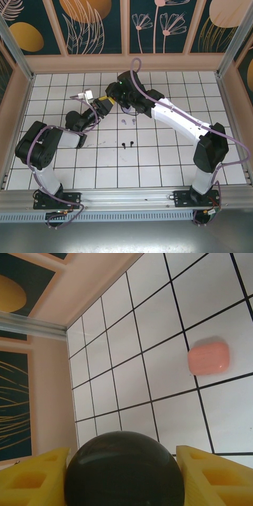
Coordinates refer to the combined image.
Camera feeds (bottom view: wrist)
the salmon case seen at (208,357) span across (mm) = 56
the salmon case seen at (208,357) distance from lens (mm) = 296
